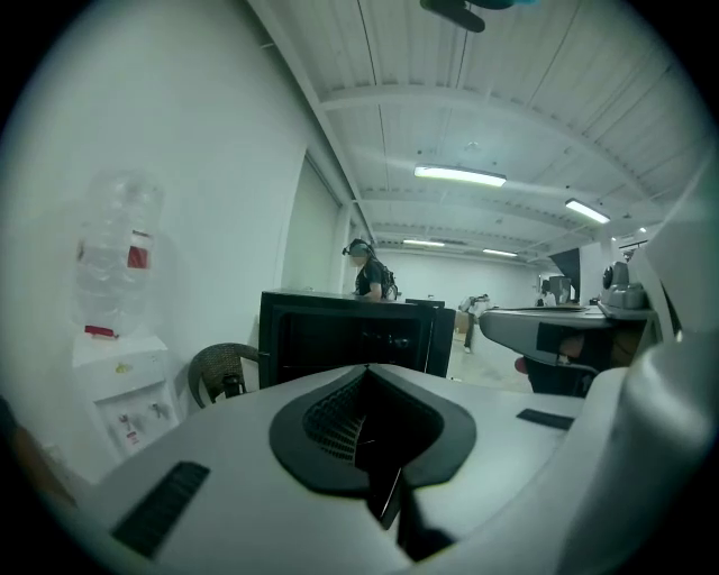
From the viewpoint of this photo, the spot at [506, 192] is 7 ft away.
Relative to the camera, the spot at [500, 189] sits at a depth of 7 ft.
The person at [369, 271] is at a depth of 5 ft.
